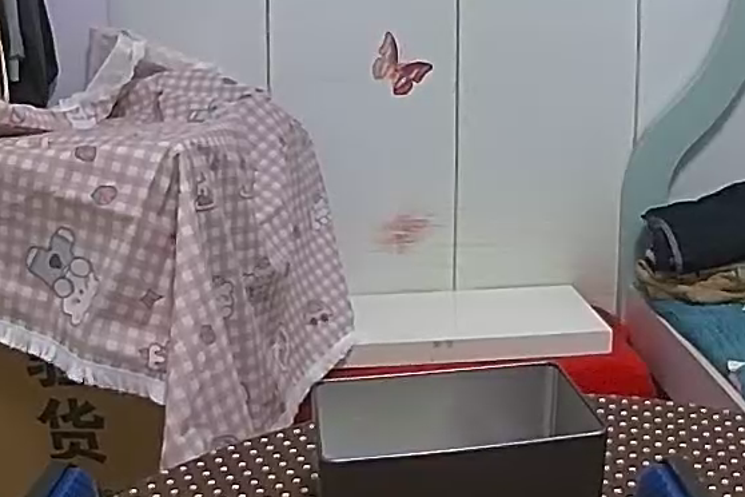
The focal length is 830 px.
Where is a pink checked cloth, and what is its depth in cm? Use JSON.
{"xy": [142, 234], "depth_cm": 100.0}
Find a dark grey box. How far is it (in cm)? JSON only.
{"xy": [431, 464], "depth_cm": 38.4}
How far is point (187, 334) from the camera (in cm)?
98.9
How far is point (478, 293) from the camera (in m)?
1.835
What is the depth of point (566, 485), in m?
0.397
